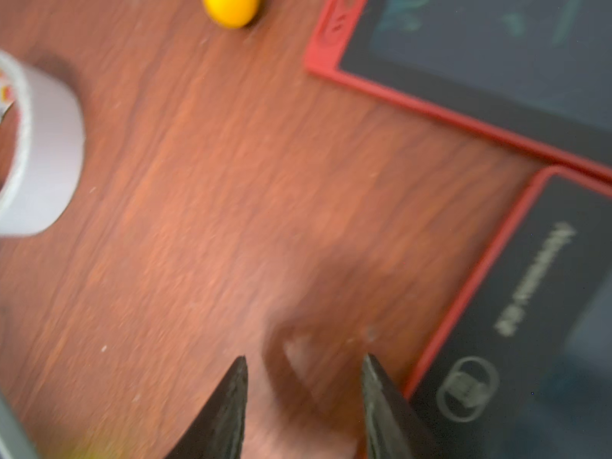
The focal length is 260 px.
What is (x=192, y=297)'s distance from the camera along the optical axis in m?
0.121

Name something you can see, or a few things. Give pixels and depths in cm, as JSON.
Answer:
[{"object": "tablet", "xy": [587, 318], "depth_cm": 7.7}]

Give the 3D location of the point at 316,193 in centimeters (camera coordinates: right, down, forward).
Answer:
(0.4, -1.4, 10.5)

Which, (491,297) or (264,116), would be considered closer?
(491,297)

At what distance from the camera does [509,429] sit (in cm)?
8.2

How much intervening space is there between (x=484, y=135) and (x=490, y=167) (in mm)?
11

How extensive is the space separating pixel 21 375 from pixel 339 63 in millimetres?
234

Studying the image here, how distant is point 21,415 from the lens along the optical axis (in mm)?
152

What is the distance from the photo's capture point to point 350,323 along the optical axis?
10.1 centimetres

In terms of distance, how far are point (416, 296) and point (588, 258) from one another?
0.166 ft

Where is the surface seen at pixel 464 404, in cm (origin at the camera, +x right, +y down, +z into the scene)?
(5.3, 5.4, 8.6)

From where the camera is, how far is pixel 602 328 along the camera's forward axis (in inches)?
3.02

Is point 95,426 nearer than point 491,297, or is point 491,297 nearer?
point 491,297

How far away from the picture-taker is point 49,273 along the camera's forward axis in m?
0.152

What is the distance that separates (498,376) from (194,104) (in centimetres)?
16.0

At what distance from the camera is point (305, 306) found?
0.342 feet

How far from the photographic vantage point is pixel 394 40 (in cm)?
9.5

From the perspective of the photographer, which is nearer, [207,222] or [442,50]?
[442,50]
